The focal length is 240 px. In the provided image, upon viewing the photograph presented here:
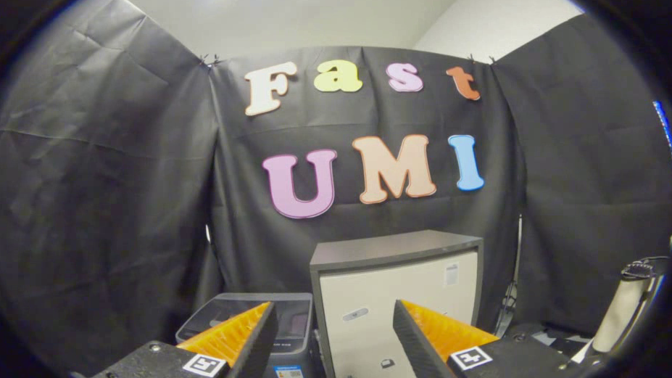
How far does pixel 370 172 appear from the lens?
2.983ft

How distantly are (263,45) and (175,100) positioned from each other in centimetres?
76.0

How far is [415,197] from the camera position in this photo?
3.035ft

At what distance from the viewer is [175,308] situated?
0.552 metres

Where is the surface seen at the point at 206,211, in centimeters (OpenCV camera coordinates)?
(-53.1, 9.6, 87.2)

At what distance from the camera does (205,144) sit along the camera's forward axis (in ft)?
2.916

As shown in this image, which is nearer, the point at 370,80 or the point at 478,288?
the point at 478,288

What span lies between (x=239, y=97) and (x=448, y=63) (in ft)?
3.712

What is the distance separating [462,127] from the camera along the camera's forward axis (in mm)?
975

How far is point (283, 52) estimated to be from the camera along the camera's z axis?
1040 millimetres

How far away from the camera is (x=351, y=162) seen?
92.8 centimetres

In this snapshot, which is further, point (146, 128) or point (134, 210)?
point (146, 128)

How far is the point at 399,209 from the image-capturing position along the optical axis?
92.2 cm

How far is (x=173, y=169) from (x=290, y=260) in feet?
2.049

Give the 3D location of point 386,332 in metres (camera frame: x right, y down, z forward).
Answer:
(0.107, 0.346, 0.407)

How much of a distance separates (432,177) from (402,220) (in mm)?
244

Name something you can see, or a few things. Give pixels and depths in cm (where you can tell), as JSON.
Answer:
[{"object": "beige cabinet", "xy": [374, 343], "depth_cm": 40.3}, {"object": "stand", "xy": [622, 310]}]

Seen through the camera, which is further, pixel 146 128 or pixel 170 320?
pixel 146 128
